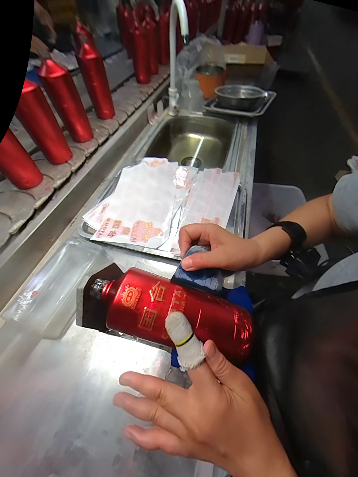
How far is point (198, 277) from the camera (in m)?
0.249
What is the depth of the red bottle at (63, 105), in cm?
52.8
